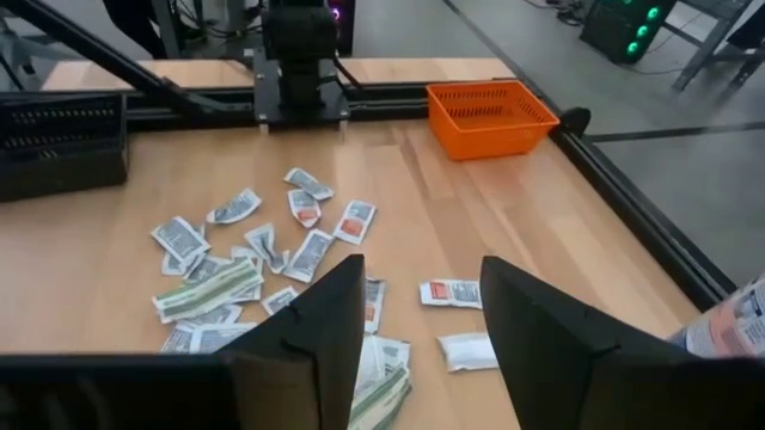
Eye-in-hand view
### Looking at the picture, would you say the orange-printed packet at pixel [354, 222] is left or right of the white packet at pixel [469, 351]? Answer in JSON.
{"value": "left"}

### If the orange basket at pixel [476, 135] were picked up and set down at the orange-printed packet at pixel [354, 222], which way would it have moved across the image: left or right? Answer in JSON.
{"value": "left"}

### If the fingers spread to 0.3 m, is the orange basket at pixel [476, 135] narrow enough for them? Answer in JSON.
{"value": true}

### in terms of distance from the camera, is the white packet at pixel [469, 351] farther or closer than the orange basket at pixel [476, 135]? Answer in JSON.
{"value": "closer"}

